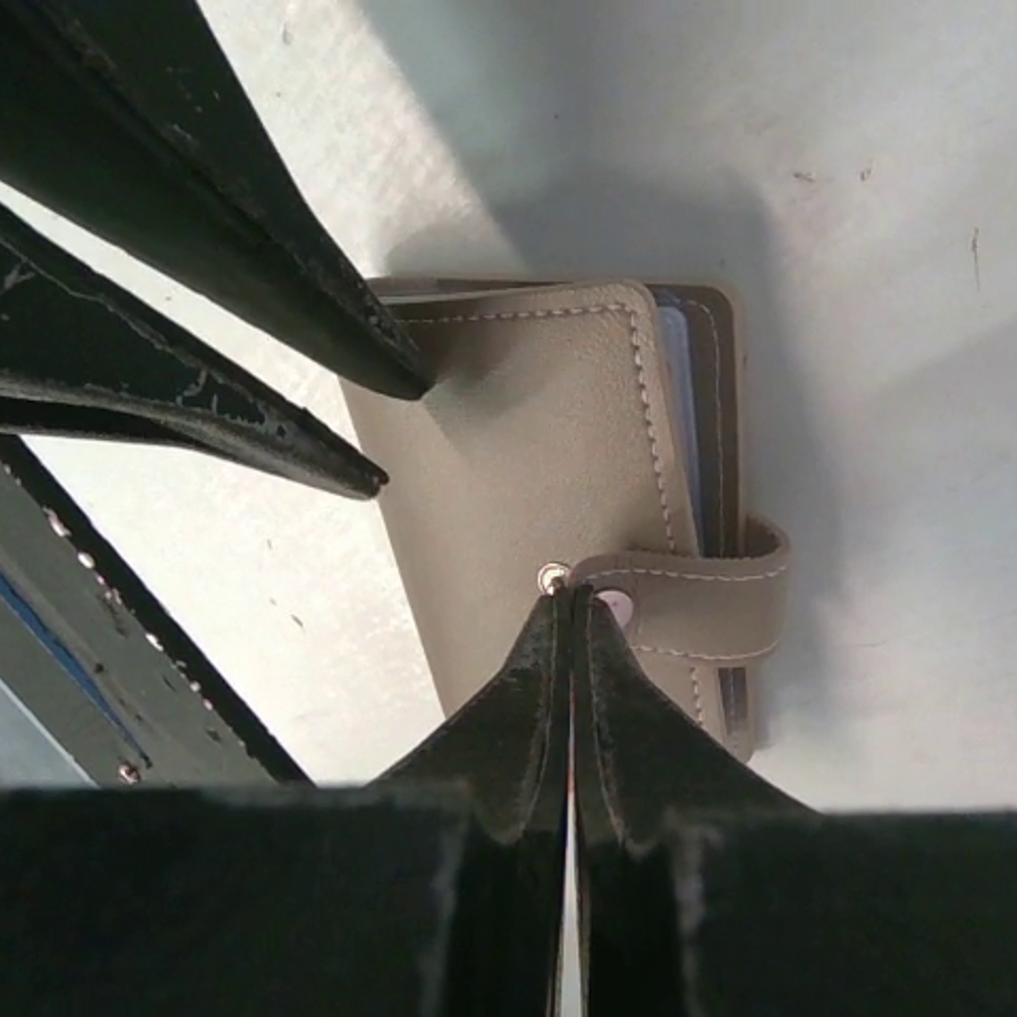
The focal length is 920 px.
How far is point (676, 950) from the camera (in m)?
0.03
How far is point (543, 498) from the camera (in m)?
0.15
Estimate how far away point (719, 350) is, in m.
0.15
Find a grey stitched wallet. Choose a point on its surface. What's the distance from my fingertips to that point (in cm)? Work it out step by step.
Where the fingertips would meet: at (572, 613), depth: about 14.9 cm
Grey stitched wallet: at (564, 454), depth: about 14.8 cm
Ahead = object depth - fingertip depth = 14.8 - 14.9 = -0.1 cm
Right of the fingertips: about -0.1 cm
Down from the fingertips: about -2.6 cm
Straight-line distance = sqrt(ahead^2 + right^2 + down^2) = sqrt((-0.1)^2 + (-0.1)^2 + (-2.6)^2) = 2.6 cm
